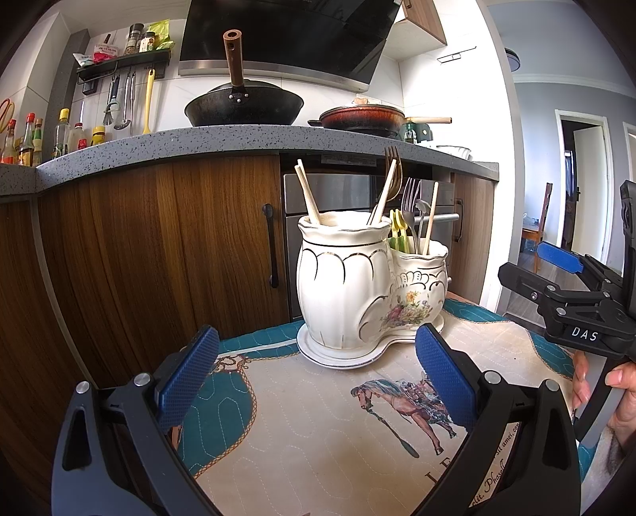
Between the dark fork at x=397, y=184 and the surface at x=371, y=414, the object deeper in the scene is the dark fork at x=397, y=184.
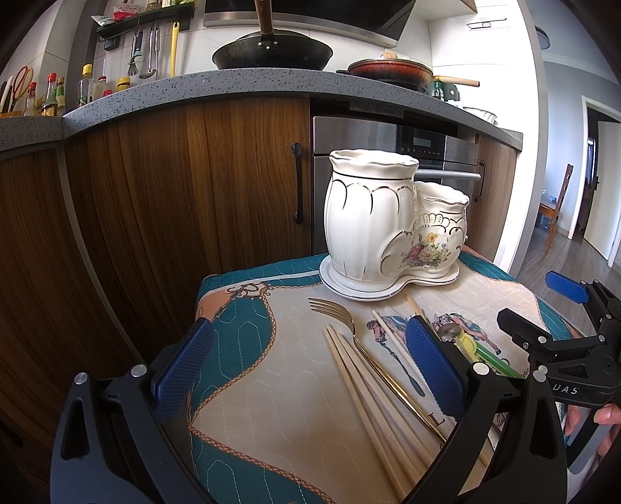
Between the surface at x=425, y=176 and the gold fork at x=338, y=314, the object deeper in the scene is the surface at x=425, y=176.
